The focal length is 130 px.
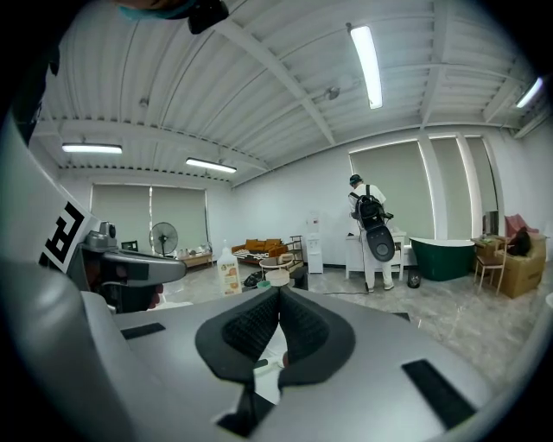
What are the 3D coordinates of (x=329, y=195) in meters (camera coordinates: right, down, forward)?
(1.173, -0.638, 2.939)

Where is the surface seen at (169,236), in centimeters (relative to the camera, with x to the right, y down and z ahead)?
(-300.7, 39.5, 294.0)

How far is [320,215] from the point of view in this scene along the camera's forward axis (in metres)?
3.081

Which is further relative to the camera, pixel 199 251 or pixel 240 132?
pixel 199 251

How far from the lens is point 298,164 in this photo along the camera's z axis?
10.974 feet

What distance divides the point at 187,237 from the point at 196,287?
6.315 ft

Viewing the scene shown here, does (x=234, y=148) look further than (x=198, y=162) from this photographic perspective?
Yes

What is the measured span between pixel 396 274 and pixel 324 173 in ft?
8.783

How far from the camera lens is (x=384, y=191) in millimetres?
2330

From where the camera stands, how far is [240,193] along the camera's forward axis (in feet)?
15.267

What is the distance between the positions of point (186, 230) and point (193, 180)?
1.636 meters

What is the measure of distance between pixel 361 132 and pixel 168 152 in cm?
434.2

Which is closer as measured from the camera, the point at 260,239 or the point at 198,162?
the point at 198,162

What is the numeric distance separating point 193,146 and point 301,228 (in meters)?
3.093

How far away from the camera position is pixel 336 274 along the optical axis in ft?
8.158

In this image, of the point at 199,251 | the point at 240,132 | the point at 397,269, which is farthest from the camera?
the point at 199,251

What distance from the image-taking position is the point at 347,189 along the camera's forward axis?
2.702m

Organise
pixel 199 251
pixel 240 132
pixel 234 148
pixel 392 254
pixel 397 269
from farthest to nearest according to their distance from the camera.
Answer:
1. pixel 199 251
2. pixel 234 148
3. pixel 240 132
4. pixel 397 269
5. pixel 392 254

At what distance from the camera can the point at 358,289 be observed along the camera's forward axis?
5.871 feet

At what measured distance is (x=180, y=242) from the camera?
136.94 inches

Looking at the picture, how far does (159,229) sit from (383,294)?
194.34 inches

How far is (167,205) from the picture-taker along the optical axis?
323.3 centimetres

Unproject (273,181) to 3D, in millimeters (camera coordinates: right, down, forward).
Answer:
(-193, -1228, 3815)
